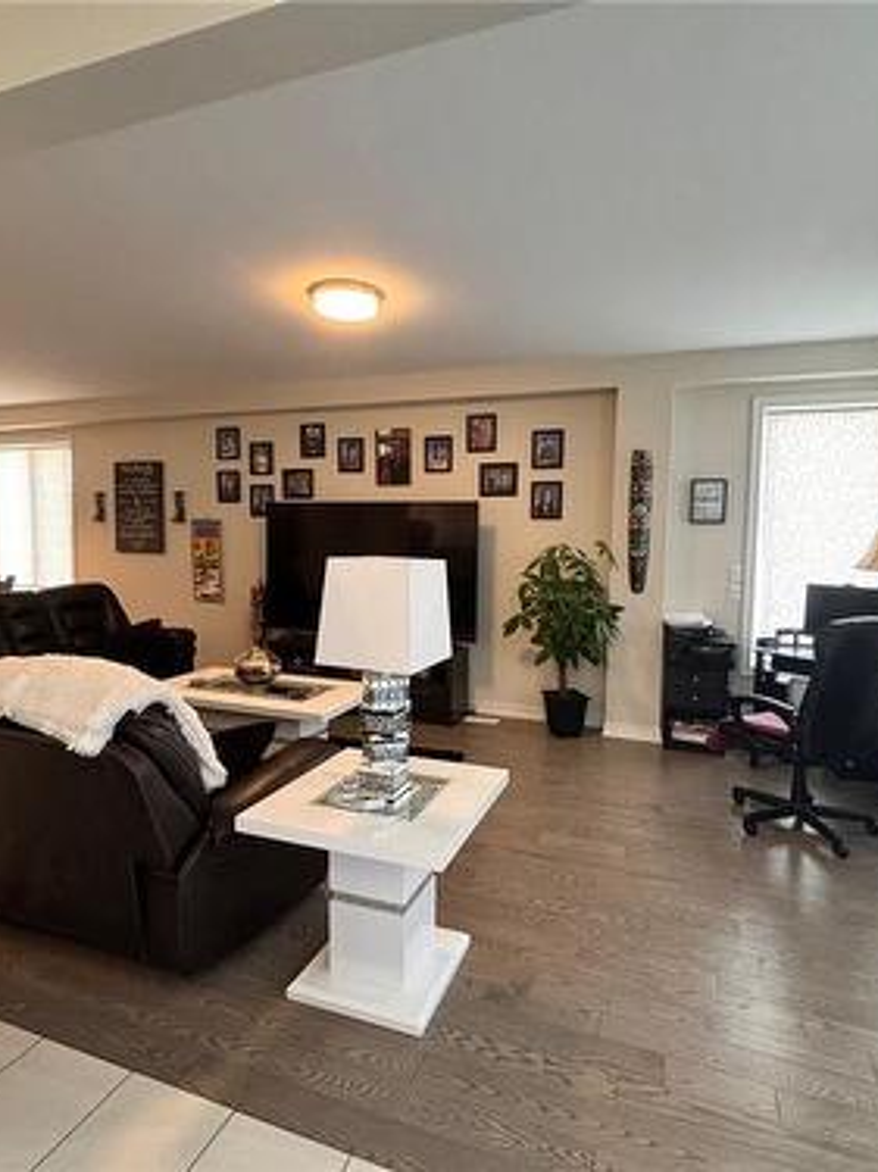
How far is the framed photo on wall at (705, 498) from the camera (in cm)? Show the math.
Edges: (707, 476), (707, 525)
True size: about 32.8 cm
Size in the image = 525 - 476 = 49 px
Focal length: about 660 px
Depth = focal length * true size / size in the image = 660 * 32.8 / 49 = 441.8 cm
